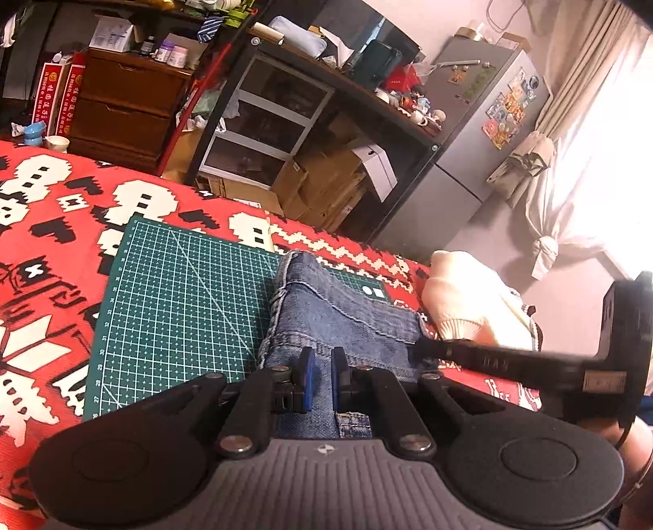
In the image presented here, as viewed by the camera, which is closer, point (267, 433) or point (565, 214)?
point (267, 433)

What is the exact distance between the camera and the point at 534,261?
1.30 metres

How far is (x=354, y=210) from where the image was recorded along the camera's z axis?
5.310 feet

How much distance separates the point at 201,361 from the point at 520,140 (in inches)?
70.17

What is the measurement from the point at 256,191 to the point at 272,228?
3.865ft

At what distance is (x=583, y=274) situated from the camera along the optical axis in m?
1.11

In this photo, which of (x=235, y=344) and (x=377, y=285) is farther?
(x=377, y=285)

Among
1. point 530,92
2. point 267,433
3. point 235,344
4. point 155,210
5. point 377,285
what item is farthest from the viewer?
point 530,92

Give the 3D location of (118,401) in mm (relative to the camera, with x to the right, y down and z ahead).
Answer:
(-114, 64, 128)

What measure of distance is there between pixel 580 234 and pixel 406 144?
38.40 inches

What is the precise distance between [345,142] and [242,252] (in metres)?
1.28

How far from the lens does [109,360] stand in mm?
140

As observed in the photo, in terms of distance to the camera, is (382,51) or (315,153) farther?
(315,153)

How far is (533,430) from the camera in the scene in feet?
0.18

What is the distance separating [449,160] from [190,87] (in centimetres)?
121.2

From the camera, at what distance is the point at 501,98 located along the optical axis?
1086mm

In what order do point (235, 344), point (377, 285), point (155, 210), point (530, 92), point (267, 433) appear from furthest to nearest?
point (530, 92) > point (377, 285) > point (155, 210) > point (235, 344) > point (267, 433)

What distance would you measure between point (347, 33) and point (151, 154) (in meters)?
1.08

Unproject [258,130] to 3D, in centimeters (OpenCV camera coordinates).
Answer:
(-33.6, -76.3, 133.9)

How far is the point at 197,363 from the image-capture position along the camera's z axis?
0.18 metres

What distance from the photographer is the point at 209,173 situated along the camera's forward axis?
1359mm

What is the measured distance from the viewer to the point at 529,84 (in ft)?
3.35

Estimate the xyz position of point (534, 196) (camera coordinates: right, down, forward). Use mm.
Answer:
(1105, -465, 1284)
